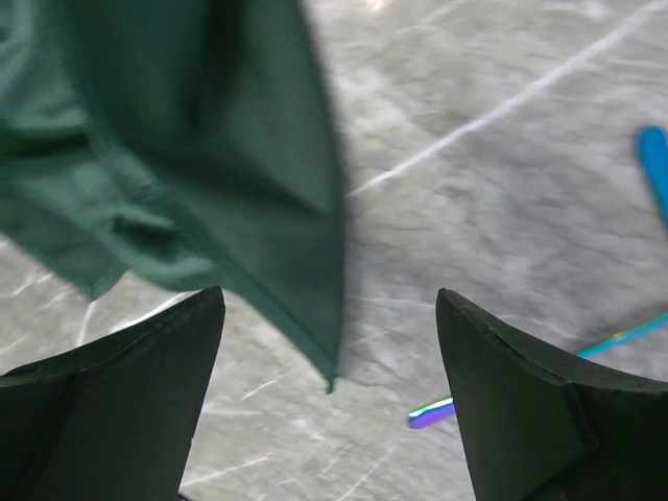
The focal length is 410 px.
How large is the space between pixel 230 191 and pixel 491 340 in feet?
0.38

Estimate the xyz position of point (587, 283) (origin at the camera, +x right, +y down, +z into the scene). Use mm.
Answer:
(116, 17, 193)

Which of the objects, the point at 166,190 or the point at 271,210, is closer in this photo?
the point at 166,190

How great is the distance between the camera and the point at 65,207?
0.23m

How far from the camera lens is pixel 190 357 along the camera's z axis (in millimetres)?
116

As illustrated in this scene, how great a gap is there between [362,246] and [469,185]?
0.06m

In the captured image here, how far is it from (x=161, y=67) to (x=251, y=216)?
63 mm

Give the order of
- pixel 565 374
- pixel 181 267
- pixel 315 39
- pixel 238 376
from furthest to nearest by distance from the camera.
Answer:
pixel 238 376
pixel 181 267
pixel 315 39
pixel 565 374

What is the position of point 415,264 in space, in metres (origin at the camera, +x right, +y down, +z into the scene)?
(0.037, 0.008, 0.205)

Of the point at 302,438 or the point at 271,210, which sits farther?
the point at 302,438

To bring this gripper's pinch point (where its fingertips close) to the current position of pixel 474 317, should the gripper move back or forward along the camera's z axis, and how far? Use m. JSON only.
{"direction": "back", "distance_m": 0.038}

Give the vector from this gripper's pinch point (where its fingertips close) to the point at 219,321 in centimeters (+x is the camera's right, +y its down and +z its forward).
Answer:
(-3.7, 0.7, -0.6)

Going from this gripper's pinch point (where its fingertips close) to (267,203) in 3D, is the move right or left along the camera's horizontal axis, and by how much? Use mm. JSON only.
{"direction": "left", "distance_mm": 26}

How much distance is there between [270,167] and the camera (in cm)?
17.8

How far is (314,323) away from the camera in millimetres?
205

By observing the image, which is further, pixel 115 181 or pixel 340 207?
pixel 115 181

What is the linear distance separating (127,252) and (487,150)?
0.627 feet

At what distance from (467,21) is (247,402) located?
0.789 ft

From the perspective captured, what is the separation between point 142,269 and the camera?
0.22m

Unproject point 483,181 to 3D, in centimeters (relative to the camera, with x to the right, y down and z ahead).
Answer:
(6.4, -3.0, 18.4)

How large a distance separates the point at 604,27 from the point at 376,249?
0.424ft

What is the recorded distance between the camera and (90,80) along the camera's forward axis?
0.13 meters

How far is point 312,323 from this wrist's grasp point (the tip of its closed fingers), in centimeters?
5.9

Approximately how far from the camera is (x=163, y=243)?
0.693ft

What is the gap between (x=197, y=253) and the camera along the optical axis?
203mm

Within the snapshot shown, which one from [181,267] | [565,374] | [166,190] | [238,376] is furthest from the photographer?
[238,376]

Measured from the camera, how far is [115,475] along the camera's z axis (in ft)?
0.26
